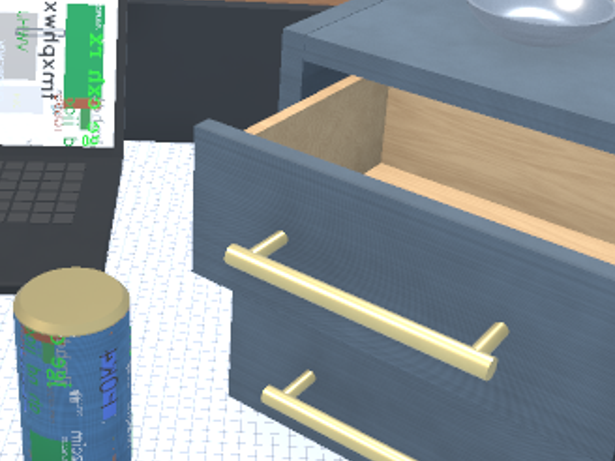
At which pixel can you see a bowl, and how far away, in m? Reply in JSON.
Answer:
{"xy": [540, 8], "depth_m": 0.688}

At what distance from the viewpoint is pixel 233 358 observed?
680 millimetres

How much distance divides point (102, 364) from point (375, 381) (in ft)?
0.507

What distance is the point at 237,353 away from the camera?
67.6 cm

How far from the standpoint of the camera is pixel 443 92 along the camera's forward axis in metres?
0.603

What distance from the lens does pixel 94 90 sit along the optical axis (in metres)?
0.991

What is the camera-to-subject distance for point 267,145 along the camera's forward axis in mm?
548

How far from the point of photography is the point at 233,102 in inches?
42.20

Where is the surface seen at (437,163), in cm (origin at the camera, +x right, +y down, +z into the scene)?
(8.7, -4.5, 71.9)

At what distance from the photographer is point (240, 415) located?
0.710 metres

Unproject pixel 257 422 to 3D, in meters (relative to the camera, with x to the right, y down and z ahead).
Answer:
(-0.033, 0.125, 0.705)

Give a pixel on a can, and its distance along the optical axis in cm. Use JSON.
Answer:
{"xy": [74, 379], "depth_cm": 58.9}

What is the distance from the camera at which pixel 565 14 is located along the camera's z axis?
681 millimetres
